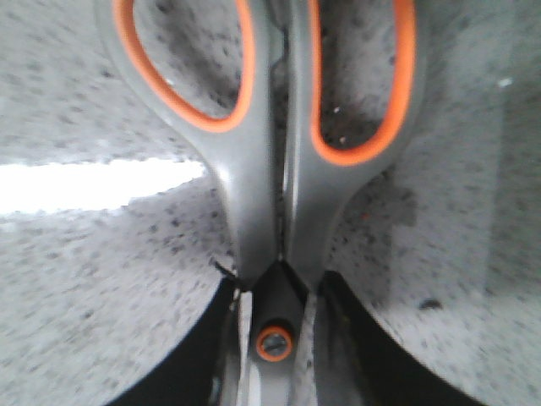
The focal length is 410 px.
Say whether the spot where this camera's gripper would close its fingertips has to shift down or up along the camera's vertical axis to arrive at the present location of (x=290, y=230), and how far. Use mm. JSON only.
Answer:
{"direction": "up", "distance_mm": 22}

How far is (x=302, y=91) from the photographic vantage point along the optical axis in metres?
0.112

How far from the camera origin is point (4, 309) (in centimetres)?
14.5

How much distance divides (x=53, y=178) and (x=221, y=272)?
0.062 meters

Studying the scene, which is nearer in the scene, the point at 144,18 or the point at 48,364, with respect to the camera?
the point at 144,18

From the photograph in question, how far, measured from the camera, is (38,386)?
0.154 metres

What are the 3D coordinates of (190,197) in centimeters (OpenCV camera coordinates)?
(-2.7, 0.1, 13.6)

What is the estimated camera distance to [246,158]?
4.35 inches

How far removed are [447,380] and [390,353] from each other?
99 mm

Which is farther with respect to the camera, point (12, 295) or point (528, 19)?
point (12, 295)

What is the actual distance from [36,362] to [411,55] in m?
0.162

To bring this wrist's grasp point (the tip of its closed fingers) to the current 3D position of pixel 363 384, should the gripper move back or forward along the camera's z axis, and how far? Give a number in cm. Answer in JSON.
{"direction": "back", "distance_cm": 5.0}

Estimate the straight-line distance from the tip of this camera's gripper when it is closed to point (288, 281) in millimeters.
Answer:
11

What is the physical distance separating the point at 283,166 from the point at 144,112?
0.152 feet

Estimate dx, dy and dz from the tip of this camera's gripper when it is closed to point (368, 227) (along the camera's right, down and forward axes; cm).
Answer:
(3.1, -2.0, 2.2)

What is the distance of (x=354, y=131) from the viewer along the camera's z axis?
130 millimetres

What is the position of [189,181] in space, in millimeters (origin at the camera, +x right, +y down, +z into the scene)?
(-27, -4, 134)

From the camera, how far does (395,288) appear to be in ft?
0.478

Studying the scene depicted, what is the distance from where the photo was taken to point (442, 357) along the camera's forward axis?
154 mm

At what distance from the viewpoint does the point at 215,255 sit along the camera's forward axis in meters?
0.141

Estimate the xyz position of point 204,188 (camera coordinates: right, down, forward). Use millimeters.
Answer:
(-22, -2, 135)

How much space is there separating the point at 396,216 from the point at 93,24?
0.110 metres

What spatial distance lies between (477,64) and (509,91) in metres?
0.014

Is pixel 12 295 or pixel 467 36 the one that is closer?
pixel 467 36

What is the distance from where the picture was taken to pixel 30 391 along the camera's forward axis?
15.4cm
